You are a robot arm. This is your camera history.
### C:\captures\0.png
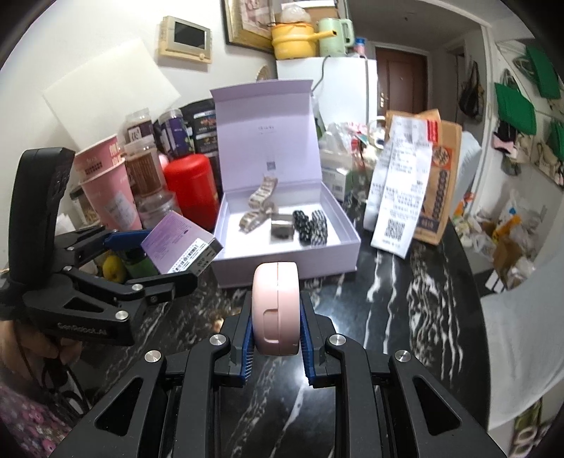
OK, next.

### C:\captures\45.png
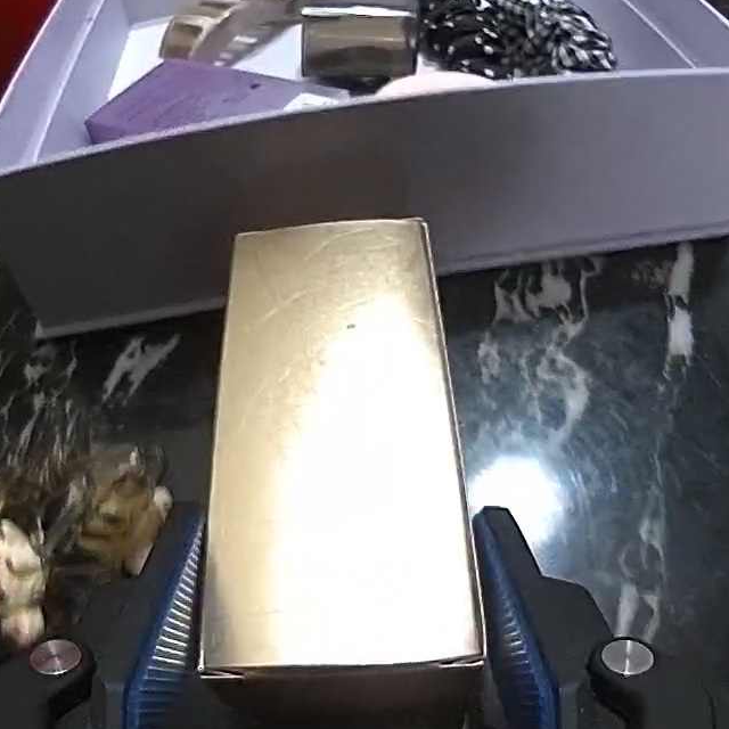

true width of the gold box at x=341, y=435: 1.7 inches.
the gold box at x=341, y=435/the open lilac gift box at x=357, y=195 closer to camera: The gold box.
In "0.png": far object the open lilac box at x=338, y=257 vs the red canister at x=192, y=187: The red canister.
